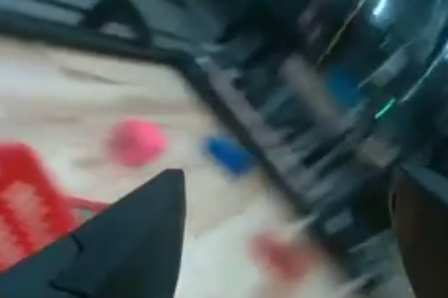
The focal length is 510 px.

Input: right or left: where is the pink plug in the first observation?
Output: left
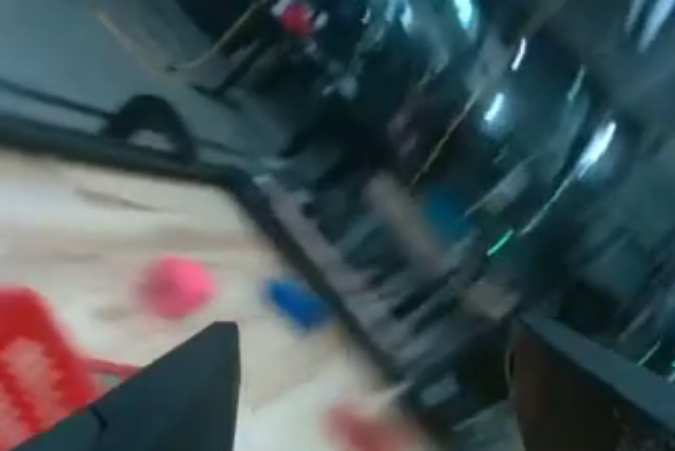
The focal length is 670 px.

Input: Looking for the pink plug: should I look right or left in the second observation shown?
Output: left
